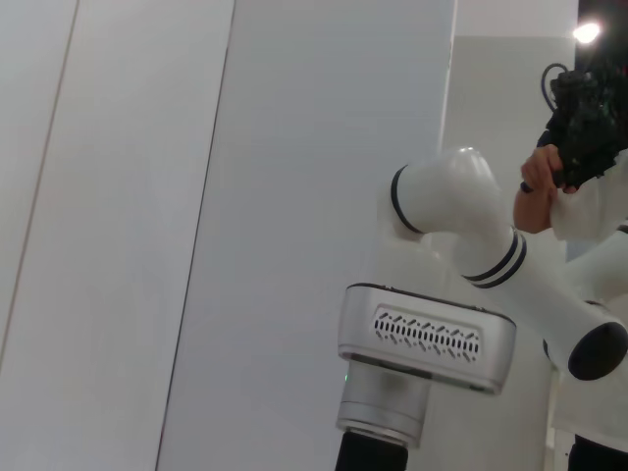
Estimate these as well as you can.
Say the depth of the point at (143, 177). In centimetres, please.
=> Depth: 83.3 cm.
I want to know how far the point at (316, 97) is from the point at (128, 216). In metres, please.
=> Just about 0.406 m.
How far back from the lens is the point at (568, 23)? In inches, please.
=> The camera is 80.2 in from the point at (568, 23).
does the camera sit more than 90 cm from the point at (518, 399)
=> yes
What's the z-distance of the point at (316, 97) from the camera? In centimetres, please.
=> Around 103.5 cm.
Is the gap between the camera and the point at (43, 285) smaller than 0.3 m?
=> no
